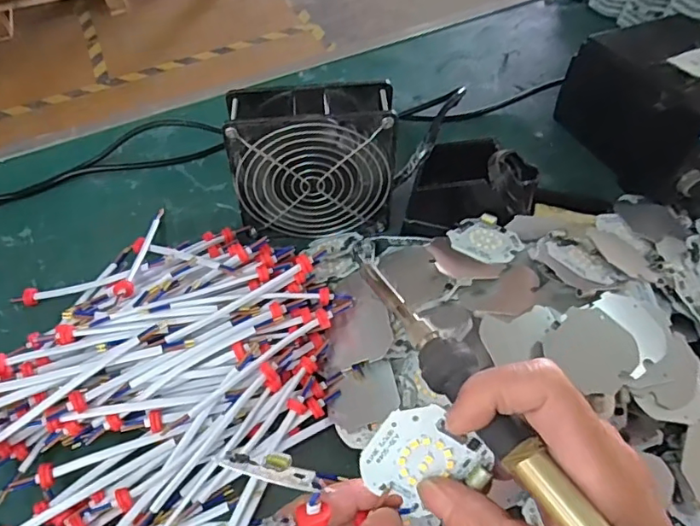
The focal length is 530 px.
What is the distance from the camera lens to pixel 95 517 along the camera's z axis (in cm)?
29.0

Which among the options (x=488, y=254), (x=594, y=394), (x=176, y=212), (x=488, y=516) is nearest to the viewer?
(x=488, y=516)

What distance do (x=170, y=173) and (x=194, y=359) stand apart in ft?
0.759

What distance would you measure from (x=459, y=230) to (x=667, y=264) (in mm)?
143

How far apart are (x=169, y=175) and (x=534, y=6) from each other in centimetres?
49.2

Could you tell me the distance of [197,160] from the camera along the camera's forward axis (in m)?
0.502

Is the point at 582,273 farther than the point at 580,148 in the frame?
No

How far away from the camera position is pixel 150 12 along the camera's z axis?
6.770 ft

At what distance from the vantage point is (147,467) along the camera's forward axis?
0.308m

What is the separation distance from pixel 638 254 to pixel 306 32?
1.846m

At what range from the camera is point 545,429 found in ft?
0.646

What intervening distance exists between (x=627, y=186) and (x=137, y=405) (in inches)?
16.81

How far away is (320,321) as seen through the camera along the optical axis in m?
0.343

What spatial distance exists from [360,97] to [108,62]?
188.8 cm

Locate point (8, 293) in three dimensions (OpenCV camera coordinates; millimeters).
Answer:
(-273, 24, 403)

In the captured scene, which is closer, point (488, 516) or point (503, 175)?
point (488, 516)

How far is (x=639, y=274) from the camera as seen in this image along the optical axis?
0.371 m

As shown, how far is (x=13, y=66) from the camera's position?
1927 millimetres

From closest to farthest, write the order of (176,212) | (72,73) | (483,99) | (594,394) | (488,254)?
1. (594,394)
2. (488,254)
3. (176,212)
4. (483,99)
5. (72,73)

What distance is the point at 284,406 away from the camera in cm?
33.0

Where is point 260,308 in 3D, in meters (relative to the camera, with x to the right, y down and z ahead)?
(-0.060, 0.031, 0.351)

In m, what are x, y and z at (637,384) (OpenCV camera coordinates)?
(0.164, 0.070, 0.322)

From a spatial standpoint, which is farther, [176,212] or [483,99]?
[483,99]
